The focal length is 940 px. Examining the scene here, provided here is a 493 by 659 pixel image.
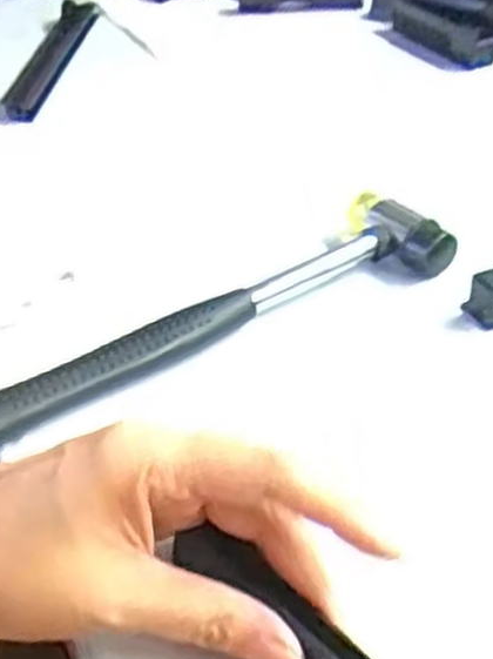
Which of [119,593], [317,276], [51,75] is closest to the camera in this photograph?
[119,593]

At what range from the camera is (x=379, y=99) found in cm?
75.0

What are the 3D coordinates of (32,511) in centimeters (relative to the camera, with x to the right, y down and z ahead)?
(-6.2, 5.2, 26.5)

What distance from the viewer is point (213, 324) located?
0.42 meters

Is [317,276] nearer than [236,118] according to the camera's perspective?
Yes

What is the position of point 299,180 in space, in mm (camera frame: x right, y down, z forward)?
(43, -122, 799)

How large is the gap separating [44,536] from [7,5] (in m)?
0.72

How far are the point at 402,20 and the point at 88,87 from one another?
0.24m

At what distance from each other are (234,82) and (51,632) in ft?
1.95

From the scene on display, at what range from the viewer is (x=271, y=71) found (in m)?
0.79

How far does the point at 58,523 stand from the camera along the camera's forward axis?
26.3 centimetres

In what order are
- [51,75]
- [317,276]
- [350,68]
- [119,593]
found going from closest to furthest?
[119,593] < [317,276] < [51,75] < [350,68]

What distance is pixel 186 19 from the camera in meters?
0.83

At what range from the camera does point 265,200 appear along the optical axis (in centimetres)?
80.5

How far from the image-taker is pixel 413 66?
2.400ft

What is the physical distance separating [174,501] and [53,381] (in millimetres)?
134

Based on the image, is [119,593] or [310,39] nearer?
[119,593]

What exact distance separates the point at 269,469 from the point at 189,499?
0.03m

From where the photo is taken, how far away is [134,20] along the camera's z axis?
823 mm

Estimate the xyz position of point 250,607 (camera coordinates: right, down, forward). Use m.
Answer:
(0.001, 0.082, 0.270)

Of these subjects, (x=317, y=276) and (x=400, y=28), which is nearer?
(x=317, y=276)

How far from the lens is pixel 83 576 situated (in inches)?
10.29

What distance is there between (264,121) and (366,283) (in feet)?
1.17
